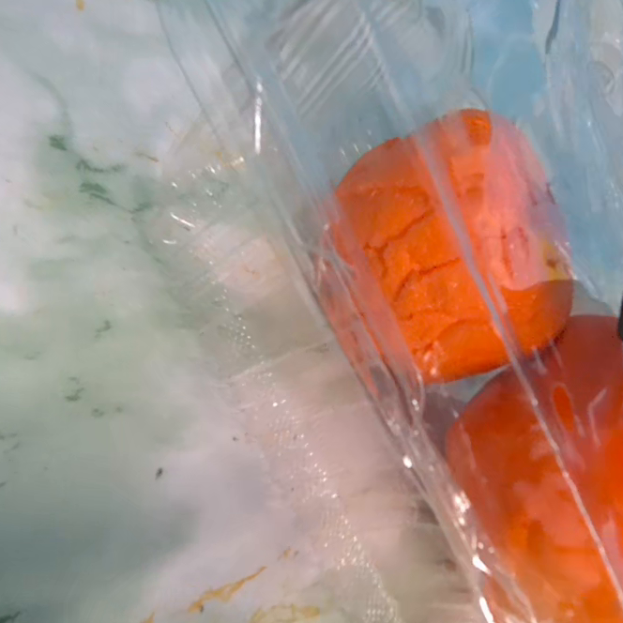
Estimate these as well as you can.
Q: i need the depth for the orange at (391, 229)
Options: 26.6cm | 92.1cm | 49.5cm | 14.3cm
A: 14.3cm
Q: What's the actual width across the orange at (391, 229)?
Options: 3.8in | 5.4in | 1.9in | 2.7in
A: 1.9in
